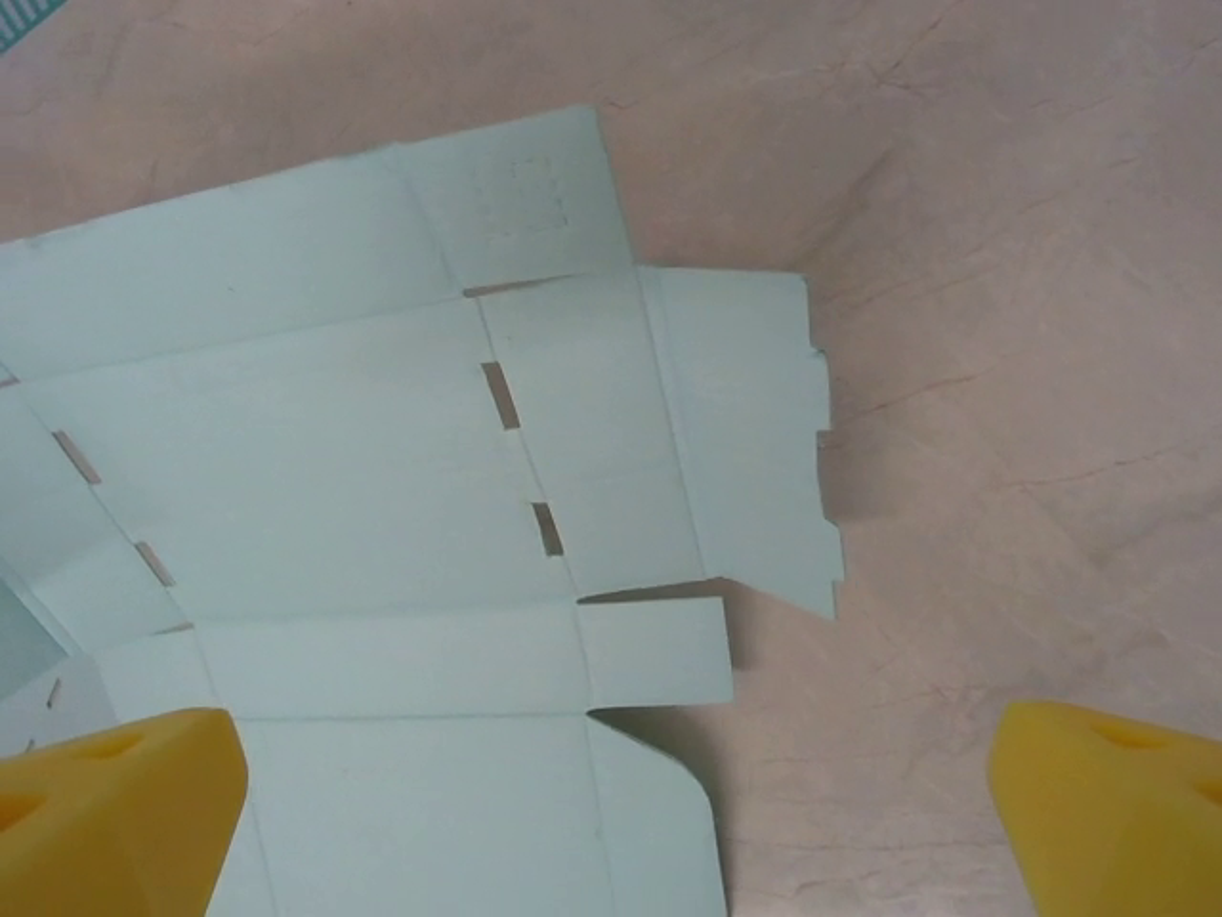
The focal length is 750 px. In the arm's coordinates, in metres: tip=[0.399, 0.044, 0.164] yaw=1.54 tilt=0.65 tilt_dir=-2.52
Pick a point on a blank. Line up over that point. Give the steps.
Blank: at (325, 497)
Going straight down, the gripper lands at: (801, 604)
Error right in the picture ≈ -0.135 m
Error up in the picture ≈ 0.031 m
Picture right, in the arm's axes = (cos(yaw), sin(yaw)) = (cos(1.54), sin(1.54)) = (0.031, 1.000)
Picture up, in the arm's axes = (-sin(yaw), cos(yaw)) = (-1.000, 0.031)
Move = error right × picture right + error up × picture up = -0.135 × (0.031, 1.000) + 0.031 × (-1.000, 0.031) = (-0.035, -0.134) m
Target = tip + move = (0.399, 0.044) + (-0.035, -0.134) = (0.364, -0.090) m
Distance to move = √((-0.035)² + (-0.134)²) = 0.138 m
Already lined up (within 0.02 m)? 0.138 ≥ 0.02, so no
